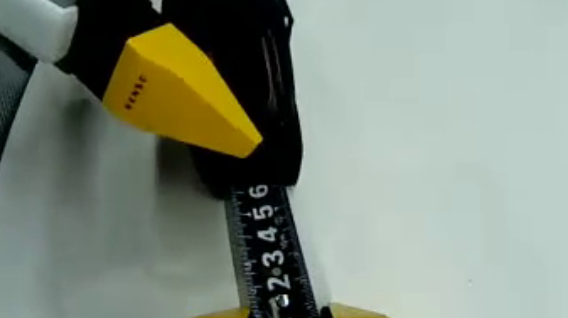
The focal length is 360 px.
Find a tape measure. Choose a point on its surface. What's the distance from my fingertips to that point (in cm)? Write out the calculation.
Where the fingertips would meet: at (289, 302), depth: about 12.5 cm
Tape measure: at (267, 249), depth: about 12.6 cm
Forward = object depth - fingertip depth = 12.6 - 12.5 = 0.1 cm
Right of the fingertips: about -0.8 cm
Down from the fingertips: about -2.1 cm
Straight-line distance = sqrt(forward^2 + right^2 + down^2) = sqrt(0.1^2 + (-0.8)^2 + (-2.1)^2) = 2.2 cm
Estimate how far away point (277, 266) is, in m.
0.121
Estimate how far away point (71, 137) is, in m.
0.187
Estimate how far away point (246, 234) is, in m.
0.131
